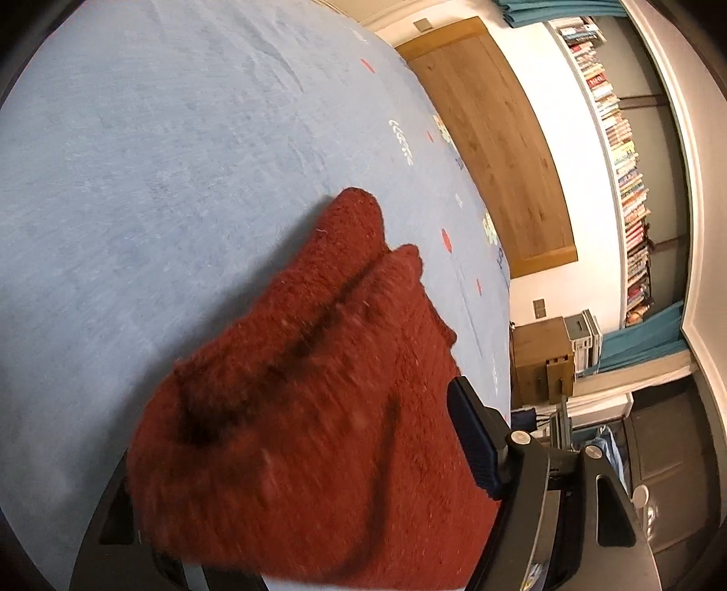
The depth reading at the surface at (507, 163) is 1.29 m.
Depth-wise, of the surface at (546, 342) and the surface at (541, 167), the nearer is the surface at (541, 167).
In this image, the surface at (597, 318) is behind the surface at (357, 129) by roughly 1.23 m.
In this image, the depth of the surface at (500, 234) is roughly 1.57 m.
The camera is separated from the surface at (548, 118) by 1.05 m.
